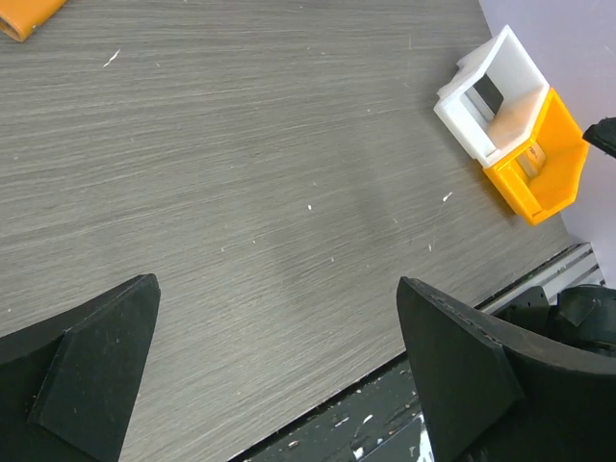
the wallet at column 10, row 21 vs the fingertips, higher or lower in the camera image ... higher
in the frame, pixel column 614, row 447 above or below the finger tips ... below
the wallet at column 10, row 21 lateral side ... left
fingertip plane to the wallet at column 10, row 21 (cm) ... 25.4
